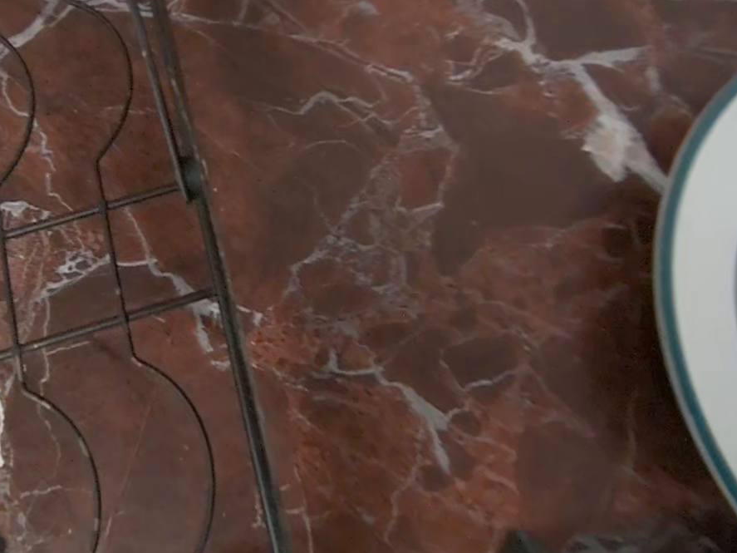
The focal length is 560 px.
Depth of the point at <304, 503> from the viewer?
19.2 centimeters
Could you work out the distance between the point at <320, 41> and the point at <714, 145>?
14.0 centimeters
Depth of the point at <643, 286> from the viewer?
22.5 centimeters
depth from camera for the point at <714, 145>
21.4 centimeters
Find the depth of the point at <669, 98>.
24.0 centimeters
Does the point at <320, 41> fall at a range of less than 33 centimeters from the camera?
Yes
